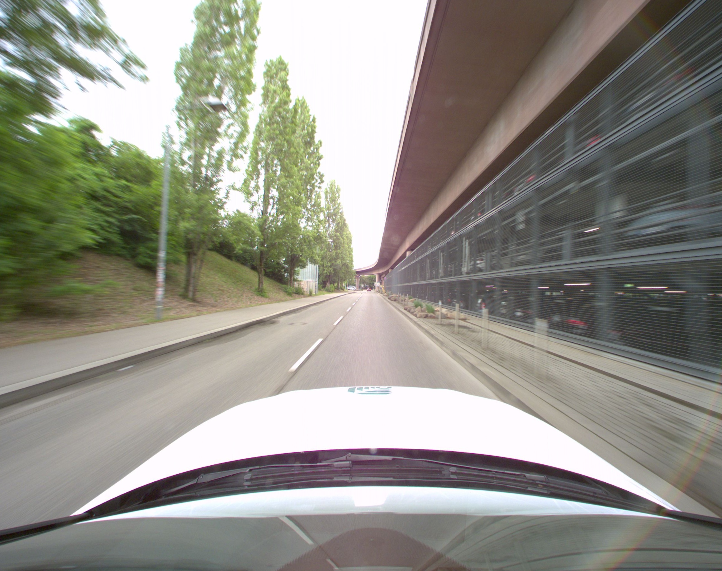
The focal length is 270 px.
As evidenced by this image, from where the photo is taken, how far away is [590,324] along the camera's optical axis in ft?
20.0

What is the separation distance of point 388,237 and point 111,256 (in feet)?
130

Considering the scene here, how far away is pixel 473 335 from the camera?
25.7 ft

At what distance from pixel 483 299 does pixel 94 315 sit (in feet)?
49.9

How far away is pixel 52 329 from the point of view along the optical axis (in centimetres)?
760

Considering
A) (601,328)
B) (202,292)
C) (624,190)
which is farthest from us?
(202,292)

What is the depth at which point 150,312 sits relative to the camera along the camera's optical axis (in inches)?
462

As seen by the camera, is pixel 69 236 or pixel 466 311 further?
pixel 466 311

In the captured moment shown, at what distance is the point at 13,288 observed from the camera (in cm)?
729

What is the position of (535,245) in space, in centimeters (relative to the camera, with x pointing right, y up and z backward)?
(525, 119, -839)

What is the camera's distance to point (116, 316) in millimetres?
10199

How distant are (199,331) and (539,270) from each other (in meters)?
10.3

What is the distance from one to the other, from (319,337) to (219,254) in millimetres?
26454

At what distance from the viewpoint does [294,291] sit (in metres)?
35.5

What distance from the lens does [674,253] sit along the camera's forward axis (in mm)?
4464

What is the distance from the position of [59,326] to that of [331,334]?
8.06m

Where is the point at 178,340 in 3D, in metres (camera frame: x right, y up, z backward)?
(-4.65, -1.39, -6.70)

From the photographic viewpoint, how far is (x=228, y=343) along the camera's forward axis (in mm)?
7305

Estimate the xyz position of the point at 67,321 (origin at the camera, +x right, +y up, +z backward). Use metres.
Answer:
(-9.52, -1.20, -8.61)

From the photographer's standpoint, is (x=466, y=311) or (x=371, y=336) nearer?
(x=371, y=336)

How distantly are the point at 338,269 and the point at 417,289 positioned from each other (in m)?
37.1

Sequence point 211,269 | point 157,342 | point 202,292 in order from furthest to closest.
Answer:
point 211,269 → point 202,292 → point 157,342
